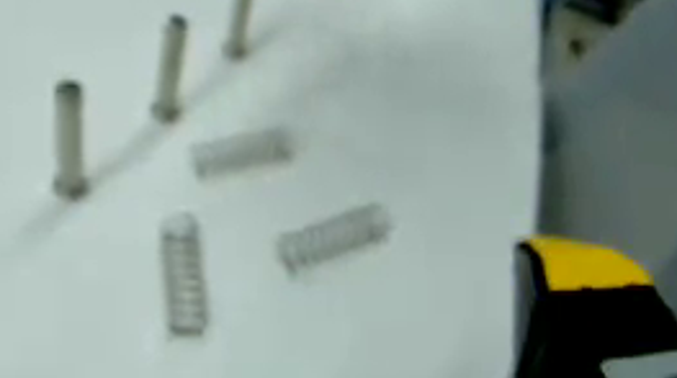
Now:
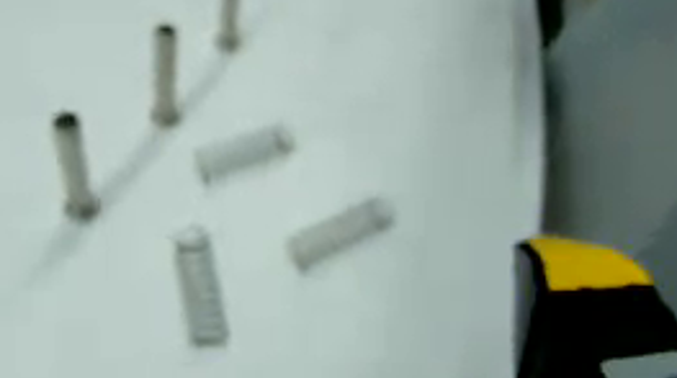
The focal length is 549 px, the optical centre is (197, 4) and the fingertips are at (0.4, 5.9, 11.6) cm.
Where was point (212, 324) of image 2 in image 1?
[194, 313]
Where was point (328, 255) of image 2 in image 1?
[319, 260]
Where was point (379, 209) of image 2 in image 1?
[374, 218]
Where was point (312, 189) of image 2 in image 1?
[308, 194]
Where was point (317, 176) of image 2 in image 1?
[314, 182]
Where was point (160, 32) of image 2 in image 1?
[171, 23]
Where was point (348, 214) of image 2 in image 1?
[343, 220]
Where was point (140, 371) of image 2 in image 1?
[116, 353]
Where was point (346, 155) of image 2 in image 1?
[344, 165]
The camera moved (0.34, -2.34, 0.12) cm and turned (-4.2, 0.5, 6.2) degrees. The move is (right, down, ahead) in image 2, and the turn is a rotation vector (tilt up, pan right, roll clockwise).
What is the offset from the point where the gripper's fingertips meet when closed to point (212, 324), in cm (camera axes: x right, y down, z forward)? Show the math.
Same point in image 1: (194, 313)
Lens distortion: too large to triangulate
Depth ≈ 19.0 cm
Right of the camera ≈ 0.6 cm
Down from the camera ≈ 12.6 cm
Offset = (right, down, depth) - fingertips = (0.6, 12.6, 19.0) - (0.4, 5.9, 11.6) = (0.2, 6.7, 7.4) cm
Would closing now pinch that exact spot? no
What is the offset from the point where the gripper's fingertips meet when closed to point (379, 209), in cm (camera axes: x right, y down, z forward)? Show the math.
Same point in image 1: (374, 218)
Lens distortion: significant, but it mostly cancels in the depth
Without the rotation = (374, 218) rotated by (4.2, -0.5, -6.2) degrees = (384, 153)
Parallax in y = 153 - 209 = -56 px
Pixels from centre = 153 - 4 = 149 px
Depth = (focal length × move down - pixels from centre × move ahead) / parallax = (549 × (-2.34) - 149 × 0.12) / (-56) = (-1284.66 - 17.88) / (-56) = -1302.54 / (-56) = 23.3 cm
Right of the camera ≈ 8.4 cm
Down from the camera ≈ 9.5 cm
Offset = (right, down, depth) - fingertips = (8.4, 9.5, 23.3) - (0.4, 5.9, 11.6) = (8.0, 3.6, 11.7) cm
Would closing now pinch that exact spot? no
